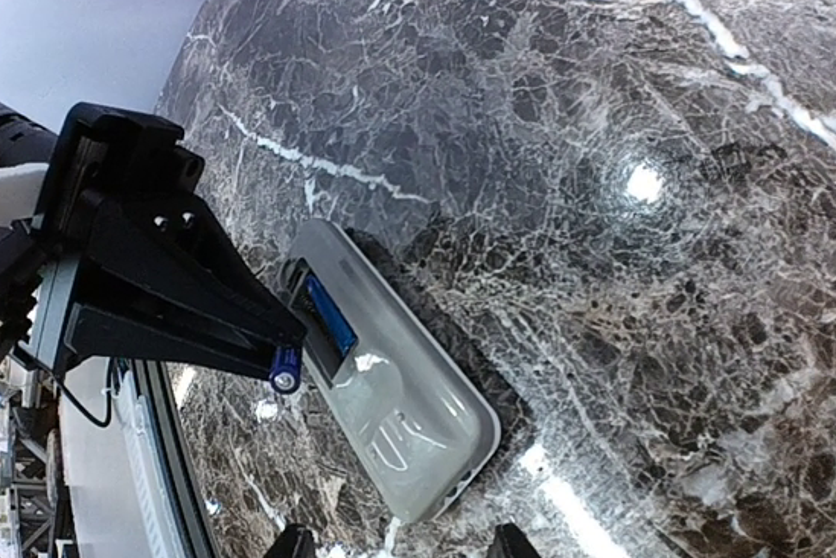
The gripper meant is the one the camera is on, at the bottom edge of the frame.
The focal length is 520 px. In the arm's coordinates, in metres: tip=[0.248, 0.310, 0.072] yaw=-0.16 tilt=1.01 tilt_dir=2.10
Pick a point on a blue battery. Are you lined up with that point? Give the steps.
Blue battery: pixel (285, 372)
Where the gripper would land if it went straight down: (559, 504)
Offset right in the picture ≈ -0.072 m
Offset up in the picture ≈ 0.042 m
Picture right, in the arm's axes = (cos(yaw), sin(yaw)) = (cos(-0.16), sin(-0.16)) = (0.987, -0.159)
Picture up, in the arm's axes = (-sin(yaw), cos(yaw)) = (0.159, 0.987)
Move = offset right * picture right + offset up * picture up = -0.072 * (0.987, -0.159) + 0.042 * (0.159, 0.987) = (-0.064, 0.053) m
Target = tip + move = (0.248, 0.310) + (-0.064, 0.053) = (0.184, 0.363) m
Distance to move = sqrt((-0.064)^2 + 0.053^2) = 0.083 m
Lined up (within 0.02 m)? 0.083 >= 0.02, so no
